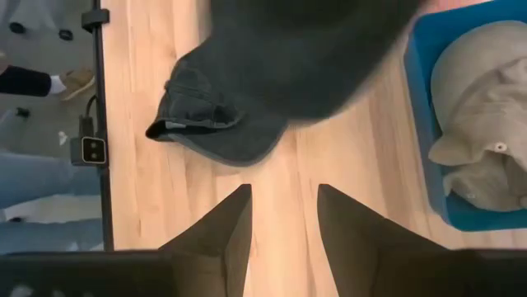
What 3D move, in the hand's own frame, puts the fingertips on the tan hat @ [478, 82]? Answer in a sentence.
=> It's 22.6 cm right, 2.4 cm up and 20.0 cm forward in the gripper's frame.
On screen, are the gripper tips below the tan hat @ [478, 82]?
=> Yes.
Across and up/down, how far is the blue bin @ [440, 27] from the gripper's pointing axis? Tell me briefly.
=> Move the gripper 21.5 cm right and 8.4 cm up.
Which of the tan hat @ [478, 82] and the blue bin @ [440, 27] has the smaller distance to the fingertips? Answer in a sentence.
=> Between the tan hat @ [478, 82] and the blue bin @ [440, 27], my fingertips are closest to the tan hat.
